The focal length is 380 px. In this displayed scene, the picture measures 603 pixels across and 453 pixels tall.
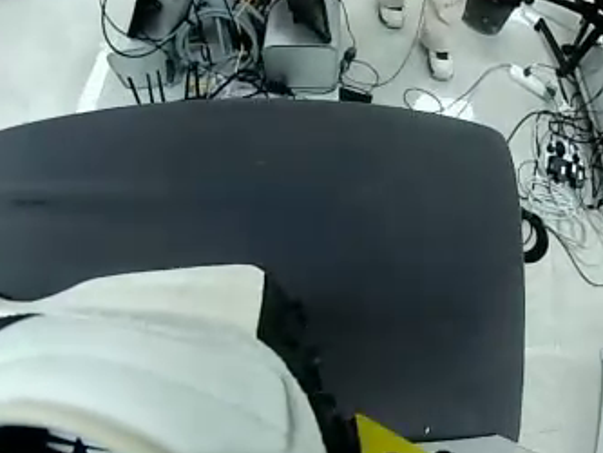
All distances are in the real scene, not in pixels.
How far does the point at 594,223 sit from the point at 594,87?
606 mm

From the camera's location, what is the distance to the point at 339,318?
1.267 ft

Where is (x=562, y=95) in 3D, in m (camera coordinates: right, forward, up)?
(1.149, 1.357, 0.643)

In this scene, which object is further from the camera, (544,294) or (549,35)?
(549,35)

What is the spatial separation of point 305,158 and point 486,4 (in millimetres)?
1495

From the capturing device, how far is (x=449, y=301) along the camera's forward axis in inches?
15.29

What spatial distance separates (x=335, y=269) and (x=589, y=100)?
1.61 meters

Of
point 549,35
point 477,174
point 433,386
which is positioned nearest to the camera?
point 433,386

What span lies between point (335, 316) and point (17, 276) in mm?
425

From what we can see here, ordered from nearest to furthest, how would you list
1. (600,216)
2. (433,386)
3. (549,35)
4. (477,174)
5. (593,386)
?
(433,386), (477,174), (593,386), (600,216), (549,35)

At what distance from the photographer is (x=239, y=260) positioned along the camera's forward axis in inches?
15.99

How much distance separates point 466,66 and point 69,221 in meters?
1.54

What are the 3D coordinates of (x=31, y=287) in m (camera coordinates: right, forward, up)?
(-0.355, 0.405, -0.065)

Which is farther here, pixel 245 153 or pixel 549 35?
pixel 549 35

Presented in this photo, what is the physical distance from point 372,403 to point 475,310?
15.3cm

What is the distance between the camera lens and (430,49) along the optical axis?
137.0 cm

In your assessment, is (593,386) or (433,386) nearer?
(433,386)

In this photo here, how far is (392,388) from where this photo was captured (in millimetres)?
363

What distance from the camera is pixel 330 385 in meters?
0.37

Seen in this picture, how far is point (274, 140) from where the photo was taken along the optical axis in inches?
17.69

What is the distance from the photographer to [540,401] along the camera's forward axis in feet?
3.38

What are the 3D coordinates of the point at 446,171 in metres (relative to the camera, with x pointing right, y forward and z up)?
(0.173, 0.435, 0.070)

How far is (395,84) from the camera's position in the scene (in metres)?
1.37
